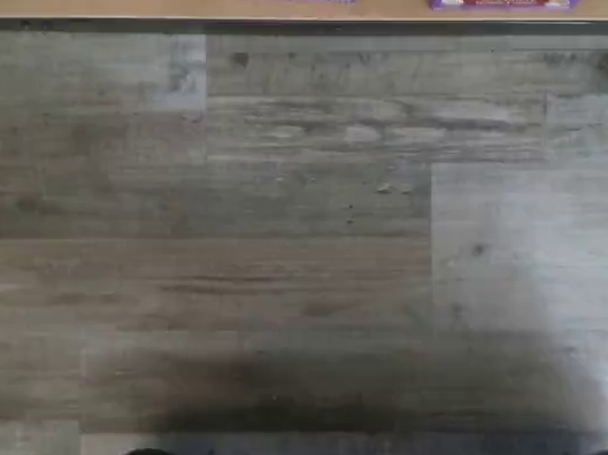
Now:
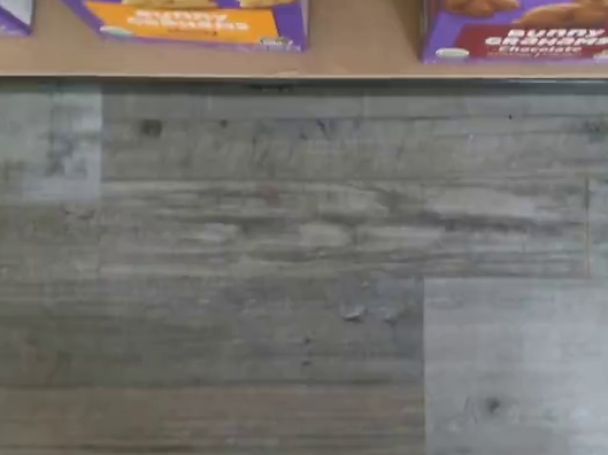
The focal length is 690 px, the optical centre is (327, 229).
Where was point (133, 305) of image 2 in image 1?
[230, 182]
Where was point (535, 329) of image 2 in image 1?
[507, 197]
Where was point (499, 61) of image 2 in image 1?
[484, 8]
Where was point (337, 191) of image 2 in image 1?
[371, 102]
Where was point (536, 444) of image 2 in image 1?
[507, 275]
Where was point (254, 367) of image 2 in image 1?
[314, 224]
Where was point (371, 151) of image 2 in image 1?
[395, 74]
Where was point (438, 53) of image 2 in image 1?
[443, 2]
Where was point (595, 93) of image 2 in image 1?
[552, 33]
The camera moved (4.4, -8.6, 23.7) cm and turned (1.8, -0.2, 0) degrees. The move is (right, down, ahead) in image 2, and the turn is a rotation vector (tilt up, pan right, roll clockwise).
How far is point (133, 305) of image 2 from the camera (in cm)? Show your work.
Match in image 1: (230, 182)
Lens distortion: small
With the camera's turn undone = (230, 182) rotated by (-1.8, 0.2, 0) degrees = (233, 204)
Parallax in y = 204 - 305 = -101 px
Pixels from centre = 204 - 229 = -25 px
Depth = (focal length * move down - pixels from centre * move ahead) / parallax = (690 * (-8.6) - (-25) * 23.7) / (-101) = (-5934 - (-592.5)) / (-101) = -5341.5 / (-101) = 52.9 cm
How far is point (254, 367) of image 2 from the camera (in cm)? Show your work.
Match in image 1: (314, 224)
Lens distortion: small
With the camera's turn undone = (314, 224) rotated by (-1.8, 0.2, 0) degrees = (316, 246)
Parallax in y = 246 - 367 = -121 px
Pixels from centre = 246 - 229 = 17 px
Depth = (focal length * move down - pixels from centre * move ahead) / parallax = (690 * (-8.6) - 17 * 23.7) / (-121) = (-5934 - 402.9) / (-121) = -6336.9 / (-121) = 52.4 cm
